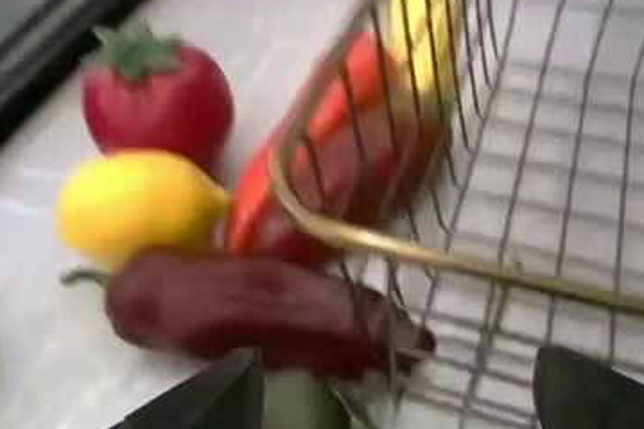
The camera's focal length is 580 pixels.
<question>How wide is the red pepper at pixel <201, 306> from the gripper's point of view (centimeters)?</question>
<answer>3.8</answer>
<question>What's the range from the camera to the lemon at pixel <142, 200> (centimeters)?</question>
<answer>23.5</answer>
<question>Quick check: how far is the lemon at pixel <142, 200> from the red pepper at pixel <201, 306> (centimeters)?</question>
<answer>5.4</answer>
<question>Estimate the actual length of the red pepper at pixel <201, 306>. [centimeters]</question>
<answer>12.4</answer>
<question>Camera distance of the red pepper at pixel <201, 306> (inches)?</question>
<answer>8.5</answer>
